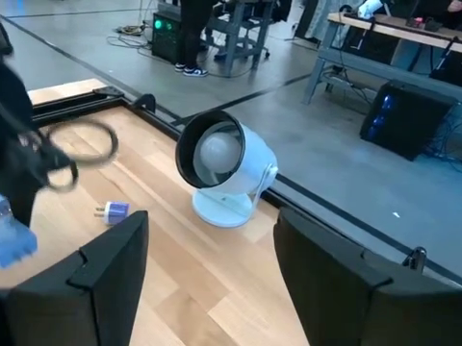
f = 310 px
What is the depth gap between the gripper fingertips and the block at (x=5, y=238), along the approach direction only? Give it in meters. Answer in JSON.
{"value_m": 0.203}
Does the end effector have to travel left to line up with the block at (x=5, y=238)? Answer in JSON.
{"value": true}
